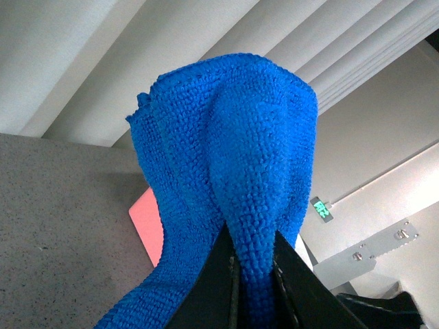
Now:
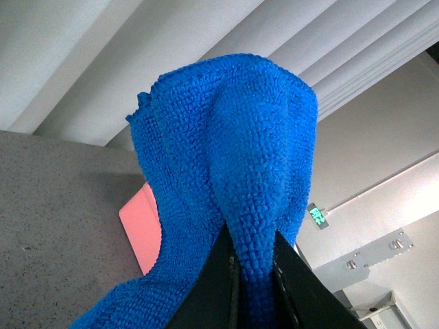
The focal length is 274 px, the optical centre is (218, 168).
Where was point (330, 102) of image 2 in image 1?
[331, 95]
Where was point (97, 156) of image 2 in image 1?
[105, 157]
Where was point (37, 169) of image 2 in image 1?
[48, 171]
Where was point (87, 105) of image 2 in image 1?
[93, 107]
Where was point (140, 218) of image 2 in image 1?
[150, 216]
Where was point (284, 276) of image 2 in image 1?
on the gripper
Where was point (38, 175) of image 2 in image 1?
[50, 177]
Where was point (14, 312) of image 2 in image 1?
[37, 309]
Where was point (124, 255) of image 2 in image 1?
[136, 252]
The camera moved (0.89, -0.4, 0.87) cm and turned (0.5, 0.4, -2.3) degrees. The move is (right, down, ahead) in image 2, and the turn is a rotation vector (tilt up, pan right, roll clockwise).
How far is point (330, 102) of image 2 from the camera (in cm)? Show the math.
Match in image 1: (331, 95)
Lens distortion: small
Without the rotation = (331, 95) rotated by (-0.5, -0.4, 2.3) degrees = (331, 102)
Parallax in x = 331 − 330 = 1 px, too small to triangulate
Depth by eye ≈ 90.4 cm
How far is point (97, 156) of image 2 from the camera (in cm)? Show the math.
Match in image 1: (105, 157)
Lens distortion: small
Without the rotation = (105, 157) rotated by (-0.5, -0.4, 2.3) degrees = (103, 155)
Parallax in x = 103 − 97 = 6 px, too small to triangulate
Depth by eye ≈ 58.0 cm
